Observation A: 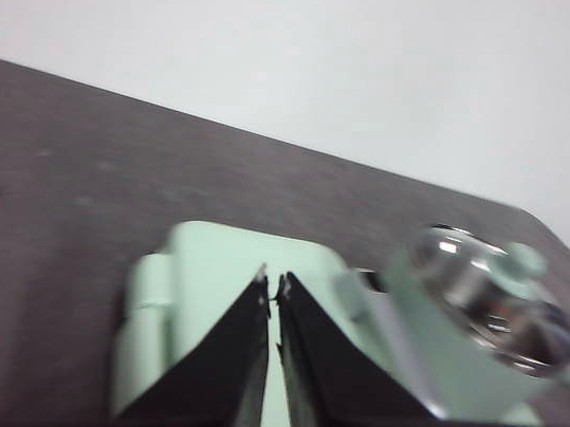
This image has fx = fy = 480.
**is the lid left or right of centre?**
right

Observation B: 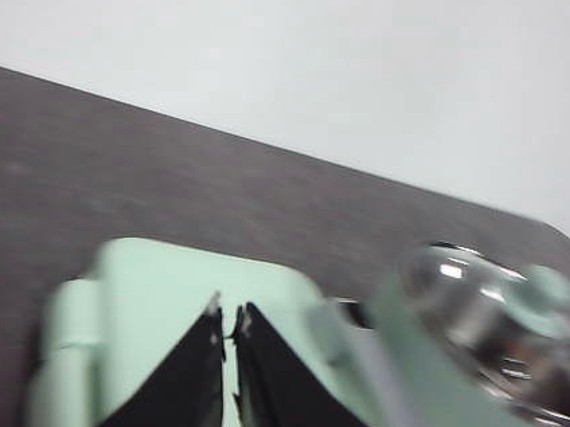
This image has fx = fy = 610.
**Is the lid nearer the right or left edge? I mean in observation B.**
right

